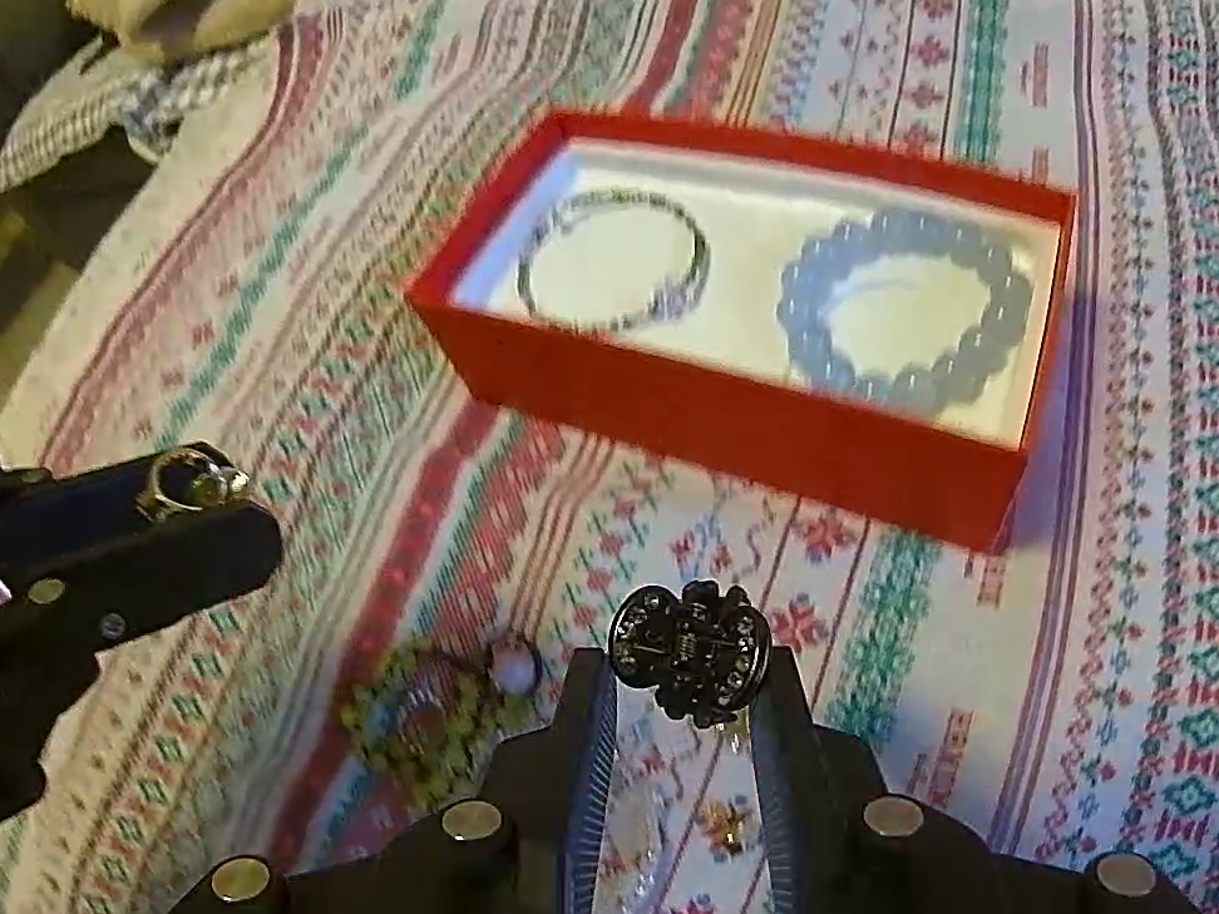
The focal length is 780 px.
If this picture were projected onto a translucent screen, which side would the red box seen at (901, 470) be on for someone watching from behind it: right or left?
A: left B: right
A
Would panning the wrist camera slightly right bring the red box seen at (901, 470) nearer the image centre?
A: no B: yes
B
